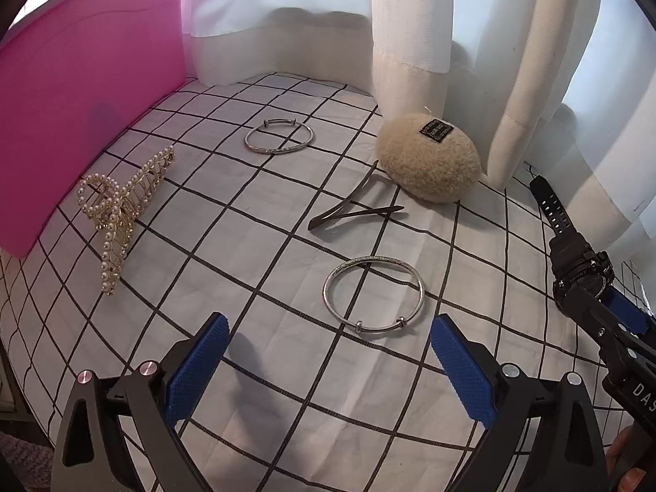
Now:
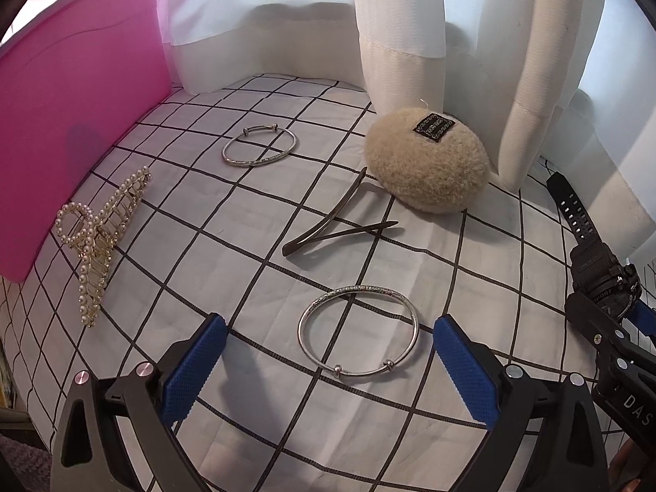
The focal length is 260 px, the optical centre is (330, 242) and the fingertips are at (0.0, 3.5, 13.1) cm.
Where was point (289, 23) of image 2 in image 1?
[307, 27]
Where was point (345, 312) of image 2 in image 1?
[362, 278]
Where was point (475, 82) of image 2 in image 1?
[472, 95]
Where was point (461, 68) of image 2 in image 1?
[461, 82]
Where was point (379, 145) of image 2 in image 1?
[390, 143]
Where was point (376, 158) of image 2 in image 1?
[387, 153]
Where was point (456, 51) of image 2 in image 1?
[457, 67]
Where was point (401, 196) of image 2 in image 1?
[407, 186]
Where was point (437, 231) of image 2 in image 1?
[436, 217]
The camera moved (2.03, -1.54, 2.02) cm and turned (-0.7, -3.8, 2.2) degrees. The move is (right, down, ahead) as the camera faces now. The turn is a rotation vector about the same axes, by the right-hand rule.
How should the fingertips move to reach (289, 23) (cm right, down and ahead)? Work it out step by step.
Same point in image 1: (307, 27)
Lens distortion: too large to triangulate
Estimated depth ≈ 18.9 cm
Right of the camera ≈ -4.2 cm
Down from the camera ≈ -22.2 cm
From the fingertips = (right, down, depth) − fingertips = (-4.2, -22.2, 18.9) − (0.0, 3.5, 13.1) = (-4.2, -25.7, 5.8) cm
If I closed now, would that point be between the fingertips? no
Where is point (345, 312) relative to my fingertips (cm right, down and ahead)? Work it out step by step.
Same point in image 1: (362, 278)
Lens distortion: small
Corrected for the turn = (362, 278) rotated by (0.7, 3.8, -2.2) degrees = (381, 274)
Parallax in y = 274 − 312 = -38 px
Pixels from centre = 274 − 242 = 32 px
Depth = (focal length × move down − pixels from centre × move ahead) ÷ parallax = (260 × (-1.54) − 32 × 2.02) ÷ (-38) = (-400.4 − 64.64) ÷ (-38) = -465.04 ÷ (-38) = 12.2 cm
Right of the camera = (x − centre x) × depth ÷ focal length = (345 − 330) × 12.2 ÷ 260 = 0.7 cm
Down from the camera = (y − centre y) × depth ÷ focal length = (312 − 242) × 12.2 ÷ 260 = 3.3 cm
From the fingertips = (right, down, depth) − fingertips = (0.7, 3.3, 12.2) − (0.0, 3.5, 13.1) = (0.7, -0.2, -0.9) cm
If I closed now, would that point be between the fingertips? yes
